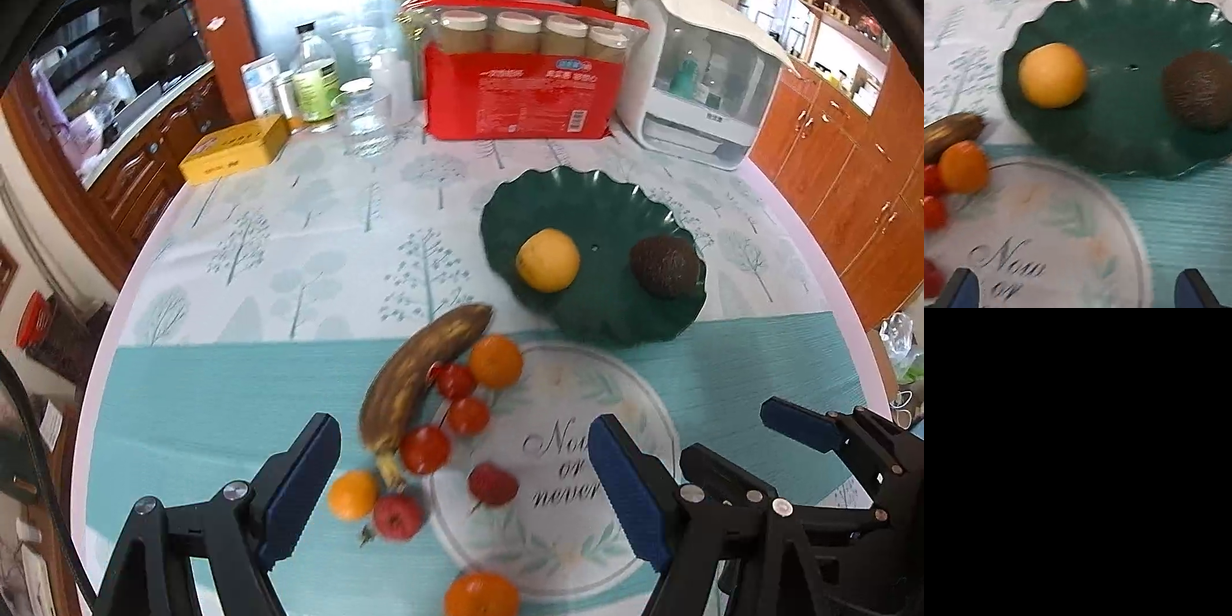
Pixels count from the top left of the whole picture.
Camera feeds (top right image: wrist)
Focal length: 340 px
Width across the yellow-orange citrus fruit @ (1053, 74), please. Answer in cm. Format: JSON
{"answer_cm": 5.6}

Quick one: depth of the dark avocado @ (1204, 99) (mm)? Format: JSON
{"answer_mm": 224}

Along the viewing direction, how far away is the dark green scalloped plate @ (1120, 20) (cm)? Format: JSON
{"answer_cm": 33.2}

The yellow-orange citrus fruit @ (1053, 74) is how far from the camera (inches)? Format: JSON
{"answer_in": 10.0}

